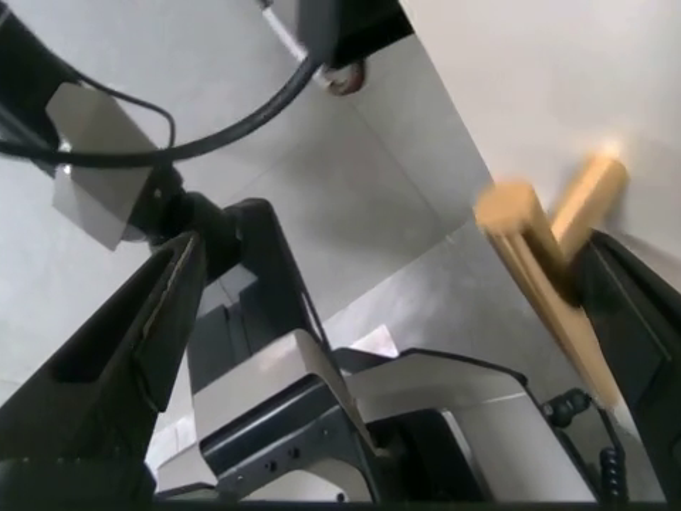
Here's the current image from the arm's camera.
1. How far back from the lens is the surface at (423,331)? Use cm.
92.2
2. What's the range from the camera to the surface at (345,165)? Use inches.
29.8
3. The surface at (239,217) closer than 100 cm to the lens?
Yes.
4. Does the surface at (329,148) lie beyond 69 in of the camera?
No.
